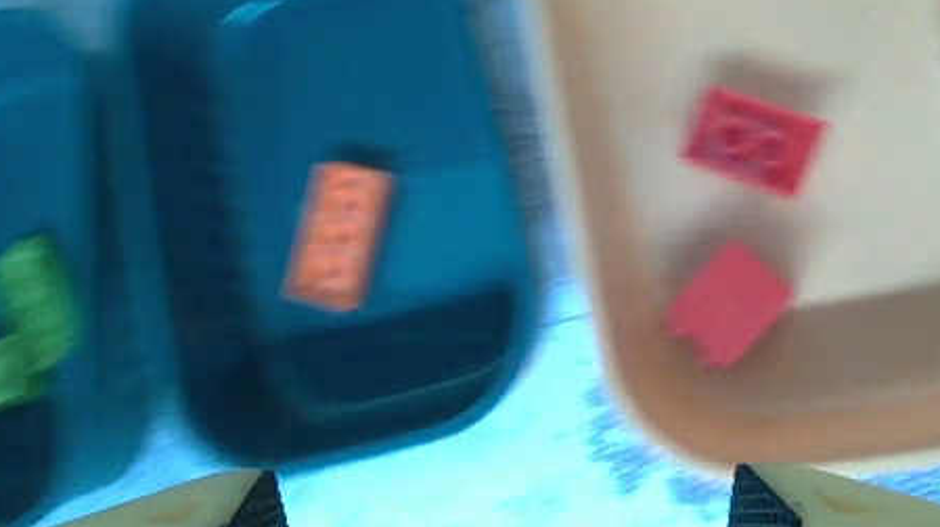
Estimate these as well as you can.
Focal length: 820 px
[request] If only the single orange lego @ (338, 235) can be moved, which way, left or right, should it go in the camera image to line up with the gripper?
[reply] right
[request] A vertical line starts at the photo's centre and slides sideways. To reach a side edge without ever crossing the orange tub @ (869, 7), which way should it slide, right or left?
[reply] left
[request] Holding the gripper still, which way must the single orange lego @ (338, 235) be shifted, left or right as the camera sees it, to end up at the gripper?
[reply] right
